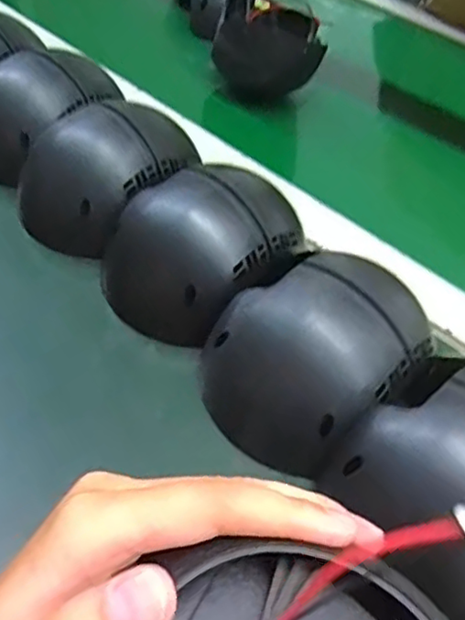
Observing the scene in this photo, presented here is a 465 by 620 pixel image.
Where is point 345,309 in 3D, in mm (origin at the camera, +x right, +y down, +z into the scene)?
(54, -1, 299)

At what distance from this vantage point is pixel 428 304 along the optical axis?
40.0 cm

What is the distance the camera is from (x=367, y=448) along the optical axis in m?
0.275

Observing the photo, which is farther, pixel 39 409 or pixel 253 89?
pixel 253 89

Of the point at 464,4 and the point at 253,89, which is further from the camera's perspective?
the point at 464,4

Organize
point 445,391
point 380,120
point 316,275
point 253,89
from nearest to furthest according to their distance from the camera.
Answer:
point 445,391 → point 316,275 → point 253,89 → point 380,120

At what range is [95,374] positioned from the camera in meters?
0.344

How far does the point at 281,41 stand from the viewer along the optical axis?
47.9cm

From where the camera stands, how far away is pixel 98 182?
14.50 inches

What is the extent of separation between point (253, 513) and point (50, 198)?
0.264 metres

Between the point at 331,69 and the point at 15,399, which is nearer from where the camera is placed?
the point at 15,399

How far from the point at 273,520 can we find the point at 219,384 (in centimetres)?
13.0

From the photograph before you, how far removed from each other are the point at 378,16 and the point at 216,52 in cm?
42.1

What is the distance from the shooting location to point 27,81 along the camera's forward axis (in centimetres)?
42.1

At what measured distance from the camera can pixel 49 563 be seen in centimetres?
16.8

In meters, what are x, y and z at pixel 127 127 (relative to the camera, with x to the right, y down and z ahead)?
(-0.065, -0.114, 0.376)

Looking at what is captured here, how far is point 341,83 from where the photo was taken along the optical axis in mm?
878

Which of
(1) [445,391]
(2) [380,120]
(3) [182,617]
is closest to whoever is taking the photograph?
(3) [182,617]

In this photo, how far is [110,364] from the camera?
34.7 cm

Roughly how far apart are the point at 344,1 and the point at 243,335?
79.0 cm

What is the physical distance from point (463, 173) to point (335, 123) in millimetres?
195

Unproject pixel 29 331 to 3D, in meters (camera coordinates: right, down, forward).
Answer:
(-0.117, 0.012, 0.354)

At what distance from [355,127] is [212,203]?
2.068ft
